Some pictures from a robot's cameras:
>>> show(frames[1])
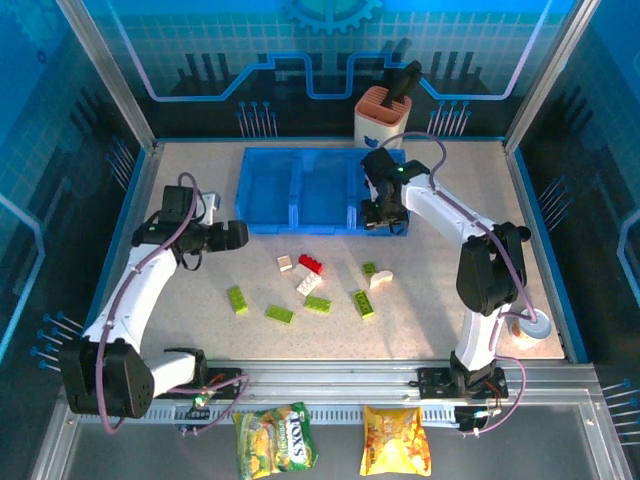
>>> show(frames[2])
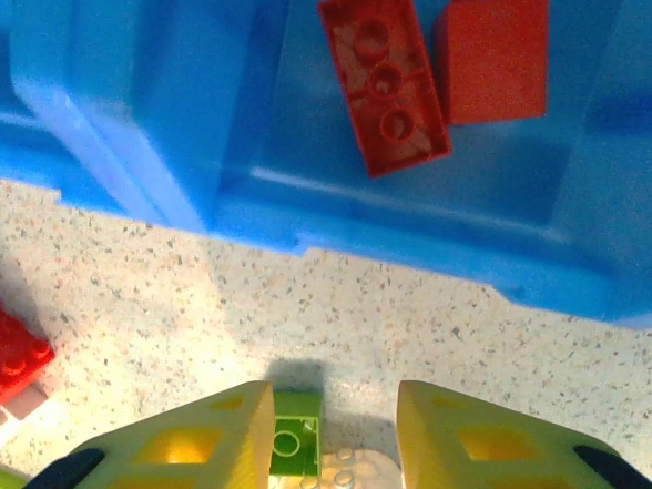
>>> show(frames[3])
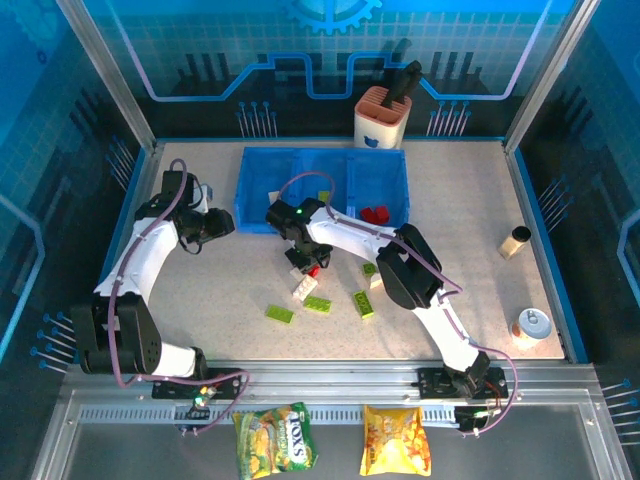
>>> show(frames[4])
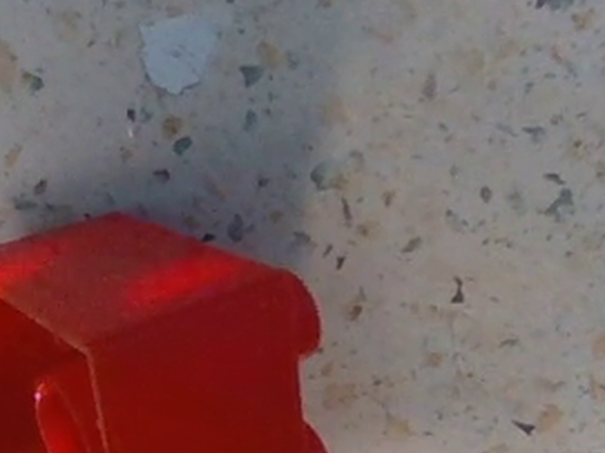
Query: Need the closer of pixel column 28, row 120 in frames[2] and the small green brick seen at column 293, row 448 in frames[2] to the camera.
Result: Pixel column 28, row 120 in frames[2].
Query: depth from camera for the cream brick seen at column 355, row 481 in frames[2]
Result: 19.4 centimeters.
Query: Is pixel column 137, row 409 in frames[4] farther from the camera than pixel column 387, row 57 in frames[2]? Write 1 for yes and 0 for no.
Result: 0
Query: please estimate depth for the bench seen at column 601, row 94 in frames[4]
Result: 10.2 centimeters.
